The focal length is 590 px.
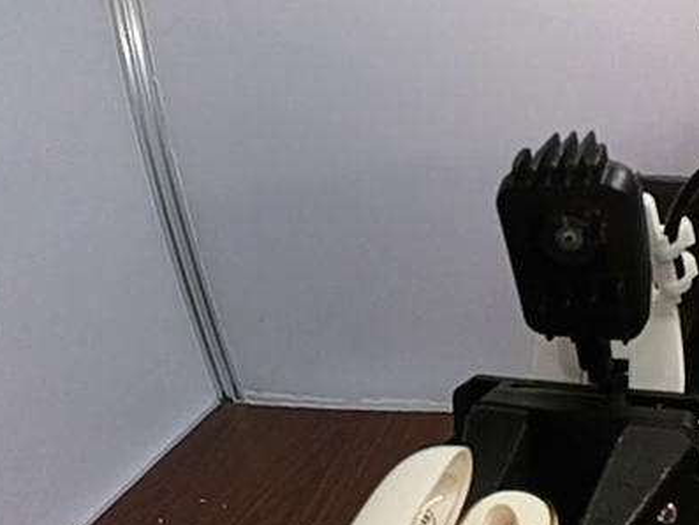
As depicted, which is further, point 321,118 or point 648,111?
point 321,118

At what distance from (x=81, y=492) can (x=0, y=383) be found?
0.596 feet

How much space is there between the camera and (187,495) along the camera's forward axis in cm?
68.2

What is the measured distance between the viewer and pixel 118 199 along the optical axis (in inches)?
31.87

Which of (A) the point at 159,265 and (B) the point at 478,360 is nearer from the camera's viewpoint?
(B) the point at 478,360

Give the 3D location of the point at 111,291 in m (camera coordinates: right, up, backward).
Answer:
(-0.332, -0.039, -0.783)

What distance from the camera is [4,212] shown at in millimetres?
638

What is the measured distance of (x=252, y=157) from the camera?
0.810 m

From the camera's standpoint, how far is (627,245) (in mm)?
130

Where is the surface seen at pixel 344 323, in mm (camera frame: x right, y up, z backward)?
(-8, -85, -834)

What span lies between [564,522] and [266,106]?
27.55 inches

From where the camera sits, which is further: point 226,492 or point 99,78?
point 99,78

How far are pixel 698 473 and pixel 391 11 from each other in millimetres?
629

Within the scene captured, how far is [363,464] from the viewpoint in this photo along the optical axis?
0.671 m

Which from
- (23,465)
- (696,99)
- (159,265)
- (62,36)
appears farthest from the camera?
(159,265)

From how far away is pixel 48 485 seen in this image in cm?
63.9

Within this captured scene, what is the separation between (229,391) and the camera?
0.964 meters

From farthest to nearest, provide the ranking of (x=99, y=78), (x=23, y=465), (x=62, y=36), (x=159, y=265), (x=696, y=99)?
(x=159, y=265) → (x=99, y=78) → (x=62, y=36) → (x=23, y=465) → (x=696, y=99)

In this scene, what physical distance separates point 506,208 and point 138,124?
2.679ft

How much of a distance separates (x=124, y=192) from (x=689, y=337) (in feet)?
2.556

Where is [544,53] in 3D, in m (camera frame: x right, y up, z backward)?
(0.211, 0.231, -0.600)

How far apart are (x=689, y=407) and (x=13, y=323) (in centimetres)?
70.0

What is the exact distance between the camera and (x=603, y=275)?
0.138m
